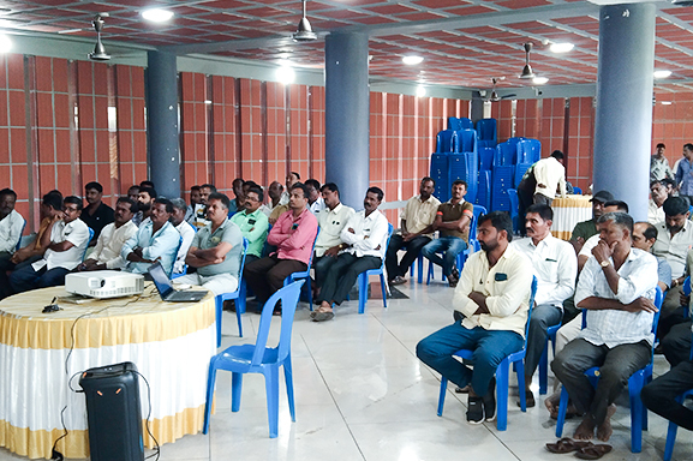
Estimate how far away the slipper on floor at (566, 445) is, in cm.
428.5
